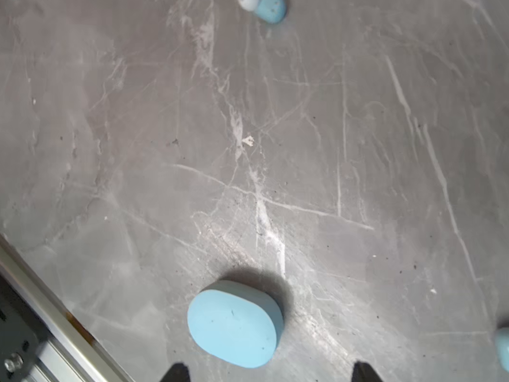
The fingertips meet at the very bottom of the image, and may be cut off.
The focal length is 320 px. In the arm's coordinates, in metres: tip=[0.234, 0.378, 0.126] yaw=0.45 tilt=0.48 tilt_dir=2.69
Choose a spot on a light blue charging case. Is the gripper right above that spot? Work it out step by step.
Light blue charging case: pixel (234, 322)
Going straight down, the gripper lands at: (322, 264)
Error right in the image ≈ -0.049 m
Error up in the image ≈ -0.030 m
Image right, in the arm's axes = (cos(yaw), sin(yaw)) = (cos(0.45), sin(0.45)) = (0.900, 0.435)
Image up, in the arm's axes = (-sin(yaw), cos(yaw)) = (-0.435, 0.900)
Move = error right × image right + error up × image up = -0.049 × (0.900, 0.435) + (-0.030) × (-0.435, 0.900) = (-0.031, -0.048) m
Goal = tip + move = (0.234, 0.378) + (-0.031, -0.048) = (0.203, 0.330) m
Length of the move = √((-0.031)² + (-0.048)²) = 0.057 m
Lined up (within 0.02 m)? 0.057 ≥ 0.02, so no
